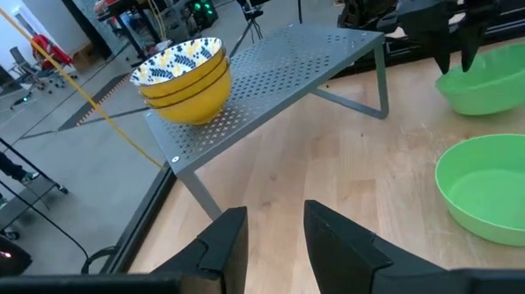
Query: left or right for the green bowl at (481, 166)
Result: right
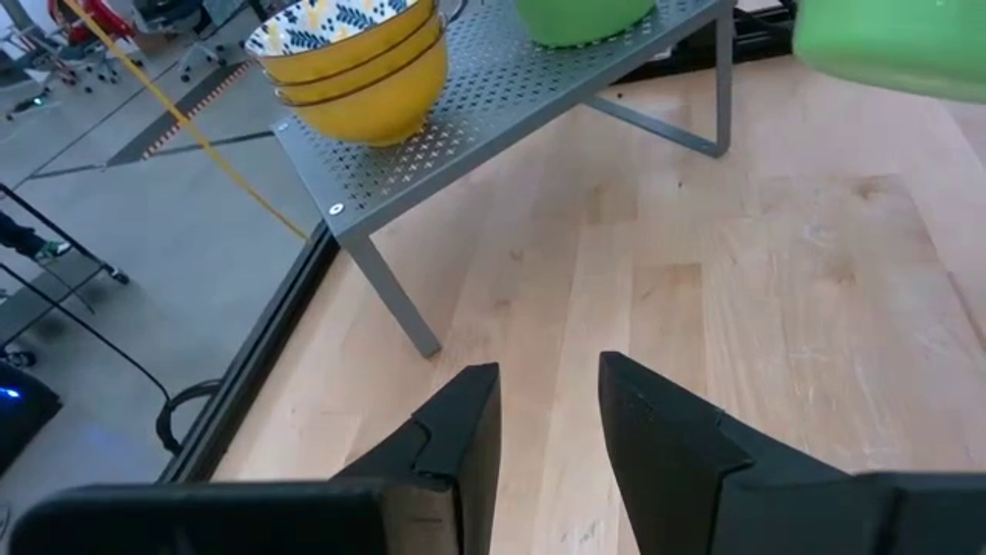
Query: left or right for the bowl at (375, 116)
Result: left
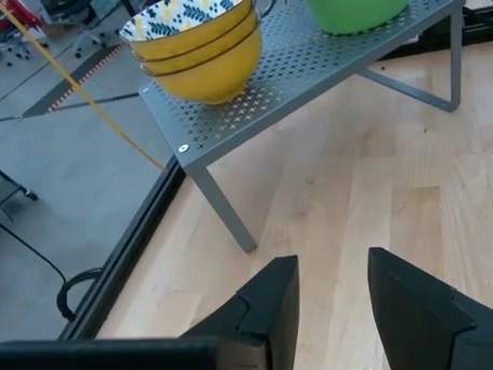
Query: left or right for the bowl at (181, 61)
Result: left
